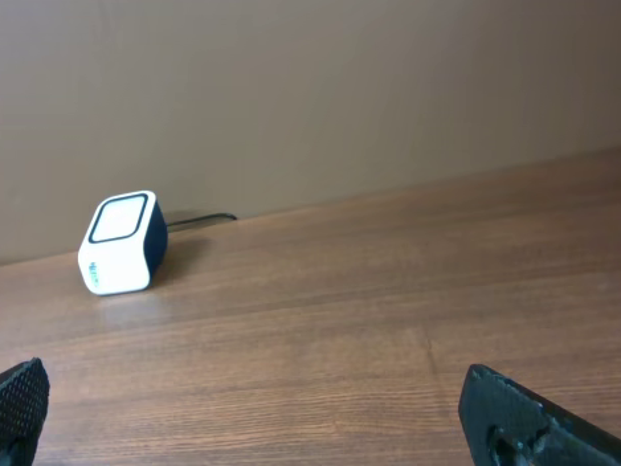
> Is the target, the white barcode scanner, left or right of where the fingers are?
For the white barcode scanner, it's left.
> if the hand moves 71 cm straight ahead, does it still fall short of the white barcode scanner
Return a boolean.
false
